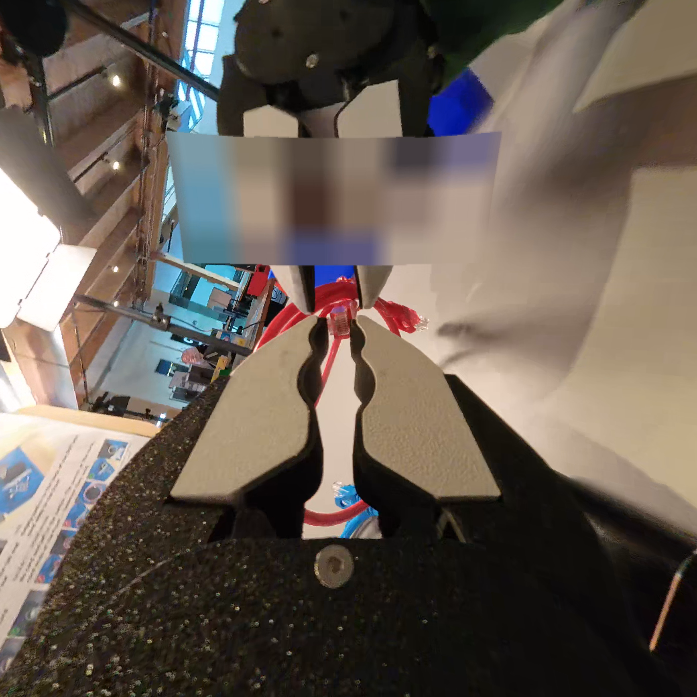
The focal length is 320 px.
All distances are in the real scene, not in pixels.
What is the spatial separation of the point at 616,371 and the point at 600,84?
0.18 meters

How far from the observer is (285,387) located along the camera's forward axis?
3.51 inches

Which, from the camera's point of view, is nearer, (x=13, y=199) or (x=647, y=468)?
(x=647, y=468)

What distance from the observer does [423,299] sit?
0.909ft

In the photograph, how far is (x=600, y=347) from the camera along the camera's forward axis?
143 mm

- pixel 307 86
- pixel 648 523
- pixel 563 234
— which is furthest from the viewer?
pixel 563 234

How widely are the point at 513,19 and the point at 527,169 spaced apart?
0.08 metres

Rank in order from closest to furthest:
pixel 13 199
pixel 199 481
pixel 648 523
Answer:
pixel 199 481
pixel 648 523
pixel 13 199

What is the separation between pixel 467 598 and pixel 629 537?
0.342 ft

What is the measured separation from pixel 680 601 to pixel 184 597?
128mm

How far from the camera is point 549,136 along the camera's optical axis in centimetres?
21.3

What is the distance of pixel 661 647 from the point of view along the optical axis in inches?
3.76

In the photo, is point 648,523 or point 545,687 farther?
point 648,523

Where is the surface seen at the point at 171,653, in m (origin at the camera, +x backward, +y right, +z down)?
(-0.041, -0.023, 0.039)

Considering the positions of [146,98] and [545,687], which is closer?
[545,687]

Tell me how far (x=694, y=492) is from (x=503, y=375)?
8.5 centimetres

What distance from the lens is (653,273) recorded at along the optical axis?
13.6 centimetres

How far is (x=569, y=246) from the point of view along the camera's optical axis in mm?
173

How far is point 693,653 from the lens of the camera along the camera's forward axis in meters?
0.09

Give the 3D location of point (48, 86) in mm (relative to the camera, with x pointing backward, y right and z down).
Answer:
(-3242, -3138, -2735)

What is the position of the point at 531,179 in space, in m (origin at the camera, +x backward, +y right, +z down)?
(-0.214, 0.119, -0.110)

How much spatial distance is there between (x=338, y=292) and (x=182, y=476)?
10.6cm

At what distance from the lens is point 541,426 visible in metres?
0.15
